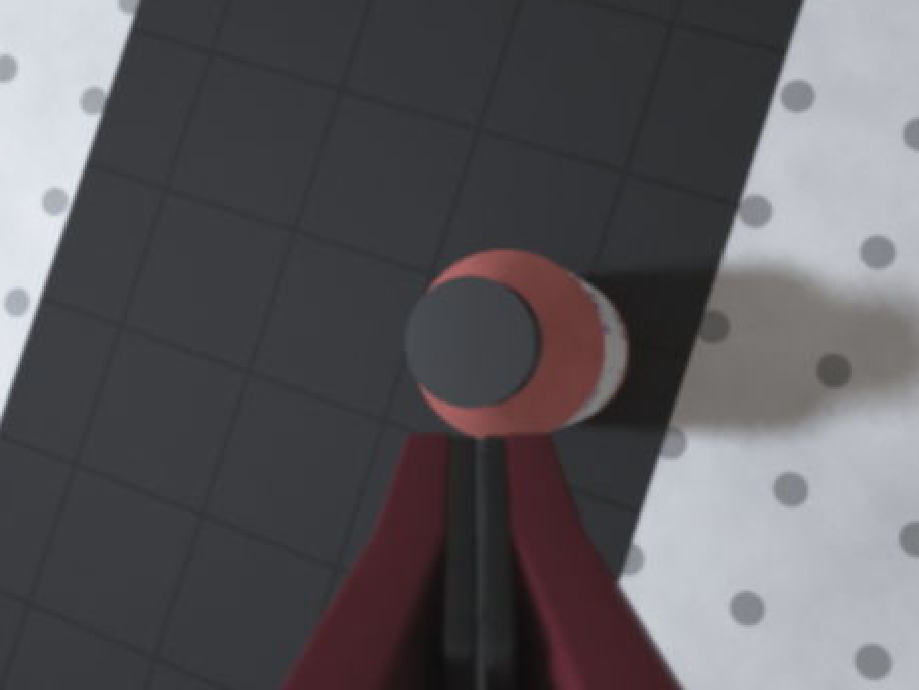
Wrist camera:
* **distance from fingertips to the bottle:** 14.8 cm.
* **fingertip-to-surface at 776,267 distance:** 29.5 cm.
